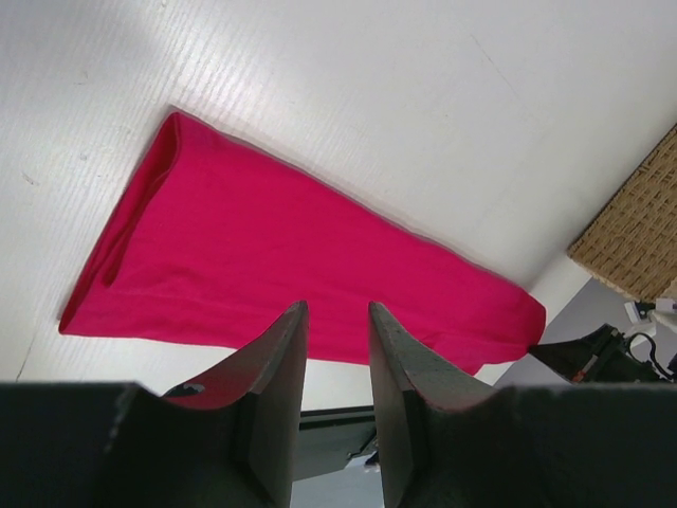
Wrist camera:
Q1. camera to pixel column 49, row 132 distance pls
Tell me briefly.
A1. Pixel column 49, row 132 is at a depth of 21.6 centimeters.

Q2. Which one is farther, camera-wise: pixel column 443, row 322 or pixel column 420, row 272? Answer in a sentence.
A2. Between pixel column 443, row 322 and pixel column 420, row 272, the one lying at greater depth is pixel column 443, row 322.

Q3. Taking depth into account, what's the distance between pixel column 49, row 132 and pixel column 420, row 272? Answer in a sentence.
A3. Pixel column 420, row 272 lies at a distance from pixel column 49, row 132 of about 35.5 centimeters.

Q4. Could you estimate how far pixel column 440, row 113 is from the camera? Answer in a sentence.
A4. Looking through the camera, pixel column 440, row 113 is about 35.5 centimeters away.

